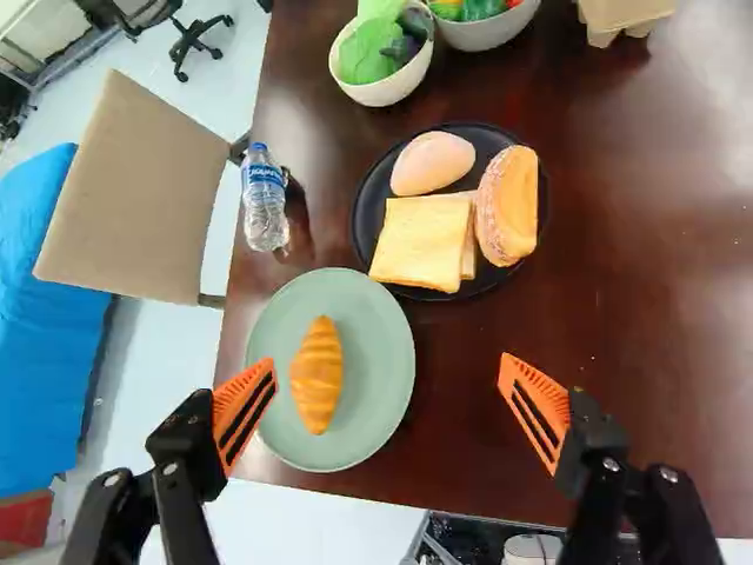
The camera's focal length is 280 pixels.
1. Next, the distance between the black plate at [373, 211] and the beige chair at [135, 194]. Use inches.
24.5 inches
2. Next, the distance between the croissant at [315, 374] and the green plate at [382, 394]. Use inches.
3.3 inches
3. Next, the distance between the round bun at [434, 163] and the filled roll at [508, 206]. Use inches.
4.3 inches
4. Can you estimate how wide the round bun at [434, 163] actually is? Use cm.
7.0 centimetres
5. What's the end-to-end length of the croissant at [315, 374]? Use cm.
14.0 centimetres
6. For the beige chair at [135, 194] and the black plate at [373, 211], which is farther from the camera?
the beige chair
